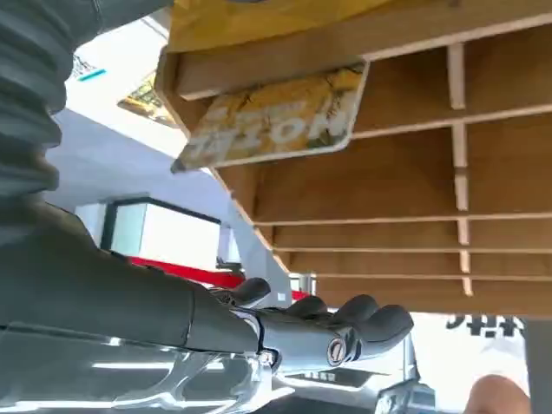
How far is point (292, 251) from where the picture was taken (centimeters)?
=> 20.8
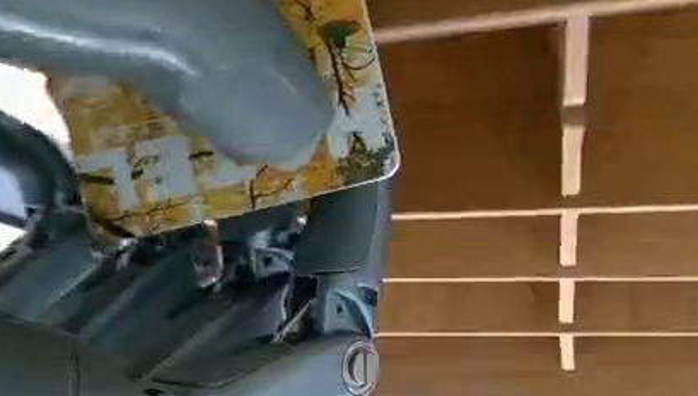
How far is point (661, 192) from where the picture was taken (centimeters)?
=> 16.6
